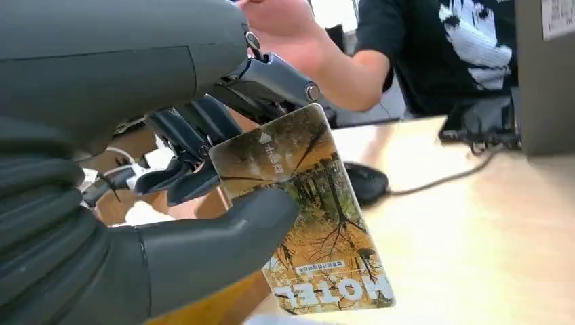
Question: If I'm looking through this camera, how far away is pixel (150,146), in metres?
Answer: 0.819 metres

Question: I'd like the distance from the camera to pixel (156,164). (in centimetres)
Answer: 45.3 centimetres

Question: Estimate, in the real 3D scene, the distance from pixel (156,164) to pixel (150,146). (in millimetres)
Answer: 417 millimetres

